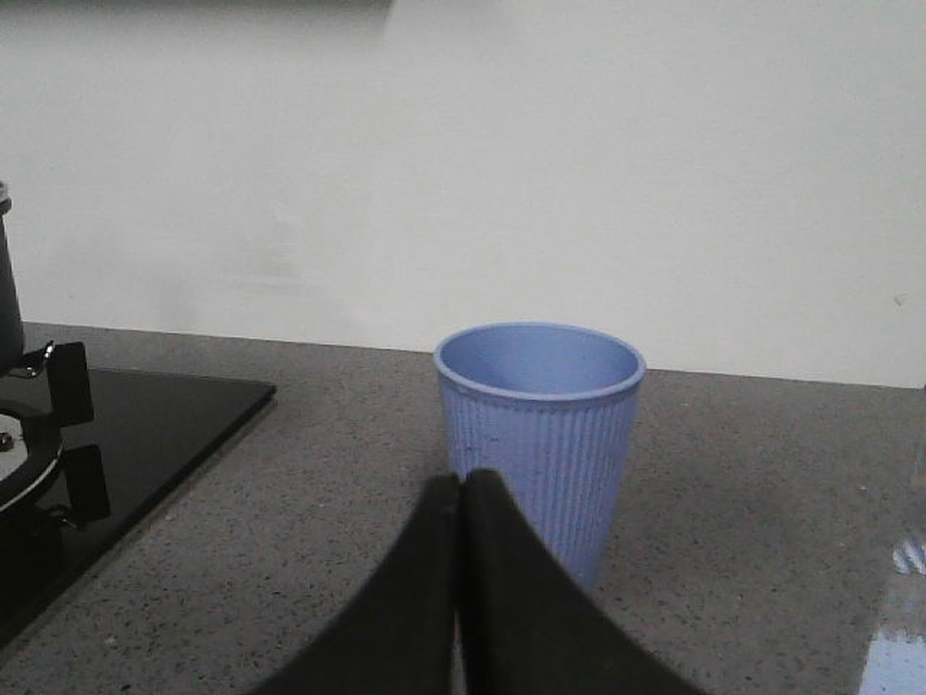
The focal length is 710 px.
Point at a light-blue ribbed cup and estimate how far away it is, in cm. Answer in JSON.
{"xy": [538, 397], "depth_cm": 24.0}
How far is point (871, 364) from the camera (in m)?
0.530
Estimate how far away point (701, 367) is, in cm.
56.1
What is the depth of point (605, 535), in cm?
28.1
